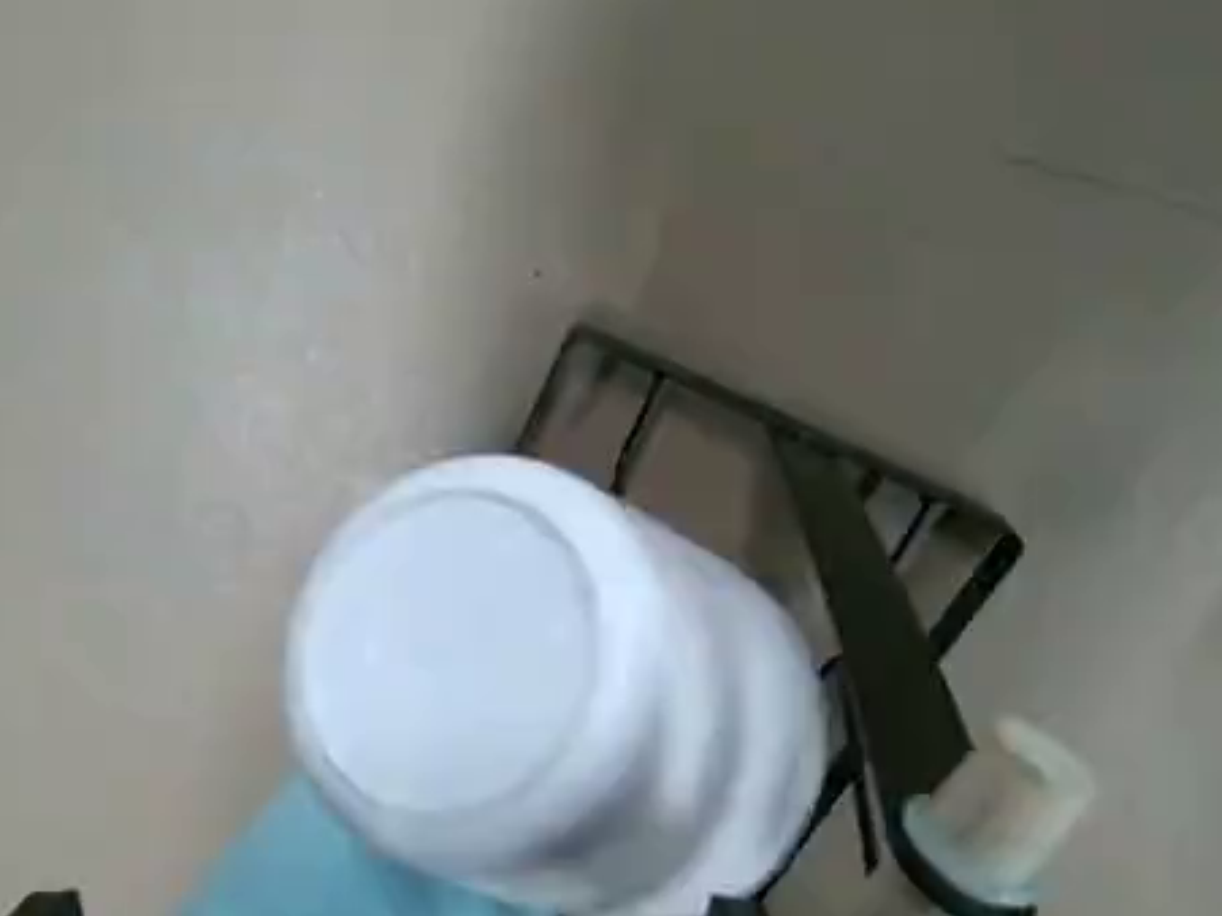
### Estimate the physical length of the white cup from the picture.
It's 3.8 inches long.

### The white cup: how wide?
About 2.6 inches across.

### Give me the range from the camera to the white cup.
The camera is 6.2 inches from the white cup.

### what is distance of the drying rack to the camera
5.6 inches, roughly.

